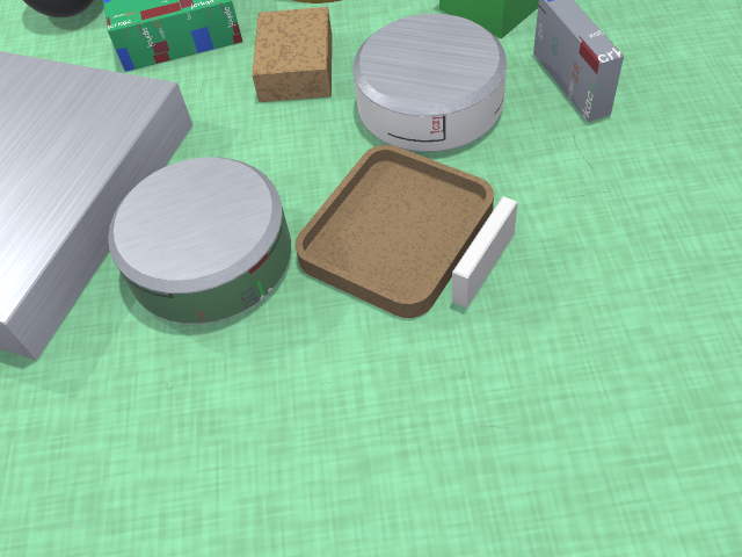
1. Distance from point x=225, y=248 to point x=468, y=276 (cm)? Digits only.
11.3
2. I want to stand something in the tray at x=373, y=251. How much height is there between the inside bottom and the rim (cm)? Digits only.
0.8
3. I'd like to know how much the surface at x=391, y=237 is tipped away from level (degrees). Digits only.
0
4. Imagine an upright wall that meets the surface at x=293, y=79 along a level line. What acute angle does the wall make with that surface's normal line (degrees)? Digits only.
90
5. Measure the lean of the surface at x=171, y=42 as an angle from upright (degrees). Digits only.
0
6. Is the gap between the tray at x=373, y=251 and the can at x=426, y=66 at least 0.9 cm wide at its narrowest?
No
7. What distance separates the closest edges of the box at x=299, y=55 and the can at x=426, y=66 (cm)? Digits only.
1.8
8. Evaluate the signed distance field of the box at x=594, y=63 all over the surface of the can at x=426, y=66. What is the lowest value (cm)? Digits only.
3.1
